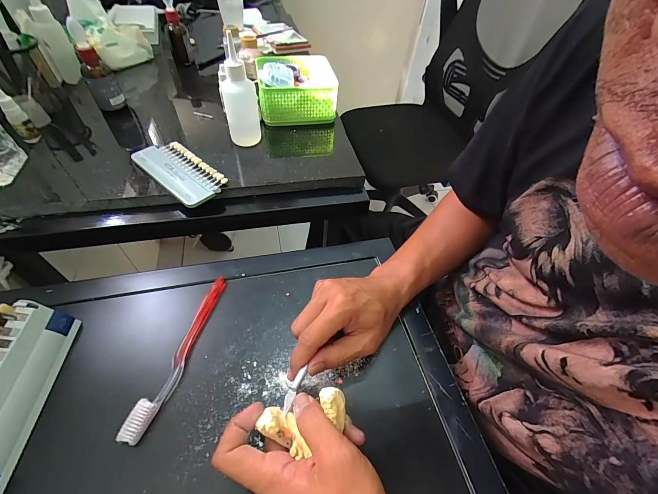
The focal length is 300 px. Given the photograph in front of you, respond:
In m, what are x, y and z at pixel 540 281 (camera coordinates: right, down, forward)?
(0.191, 0.031, 0.273)

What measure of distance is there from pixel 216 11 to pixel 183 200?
89.1cm

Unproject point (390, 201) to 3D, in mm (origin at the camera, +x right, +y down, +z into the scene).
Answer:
(295, -218, 1460)

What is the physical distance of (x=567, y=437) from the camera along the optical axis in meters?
0.244

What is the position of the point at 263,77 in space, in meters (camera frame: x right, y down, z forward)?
(-0.109, -0.283, 0.504)

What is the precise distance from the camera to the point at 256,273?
417 mm

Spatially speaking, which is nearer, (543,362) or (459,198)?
(543,362)

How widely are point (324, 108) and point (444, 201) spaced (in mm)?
261

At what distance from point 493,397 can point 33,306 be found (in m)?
0.499

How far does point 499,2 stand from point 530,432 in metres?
1.603

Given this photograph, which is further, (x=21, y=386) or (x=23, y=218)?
(x=23, y=218)

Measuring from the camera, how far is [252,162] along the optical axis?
0.466m

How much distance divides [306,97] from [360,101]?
5.647 feet

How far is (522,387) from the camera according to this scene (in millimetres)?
300

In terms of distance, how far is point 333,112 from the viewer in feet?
1.770

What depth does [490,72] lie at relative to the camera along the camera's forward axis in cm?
113.4

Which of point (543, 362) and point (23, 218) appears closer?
point (543, 362)

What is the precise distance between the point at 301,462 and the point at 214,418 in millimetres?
121

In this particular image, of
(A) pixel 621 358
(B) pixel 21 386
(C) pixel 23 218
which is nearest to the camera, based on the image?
(A) pixel 621 358

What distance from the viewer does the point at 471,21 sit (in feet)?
3.817

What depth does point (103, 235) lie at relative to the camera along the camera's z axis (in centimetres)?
39.3

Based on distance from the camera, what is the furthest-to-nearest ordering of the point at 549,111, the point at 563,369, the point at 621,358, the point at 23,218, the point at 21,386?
the point at 23,218
the point at 21,386
the point at 549,111
the point at 563,369
the point at 621,358

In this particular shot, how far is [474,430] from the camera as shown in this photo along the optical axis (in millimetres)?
313
